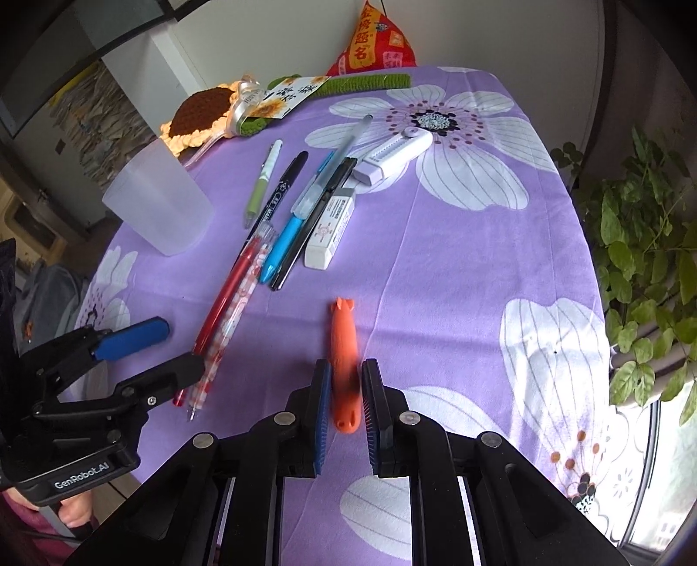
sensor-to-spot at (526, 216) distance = 0.145 m
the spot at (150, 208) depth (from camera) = 0.169 m
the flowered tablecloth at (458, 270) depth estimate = 0.142 m
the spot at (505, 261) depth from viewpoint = 0.136 m
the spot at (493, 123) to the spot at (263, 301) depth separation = 0.030 m
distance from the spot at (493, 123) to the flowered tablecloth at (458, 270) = 0.190 m
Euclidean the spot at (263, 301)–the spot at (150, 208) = 0.132 m
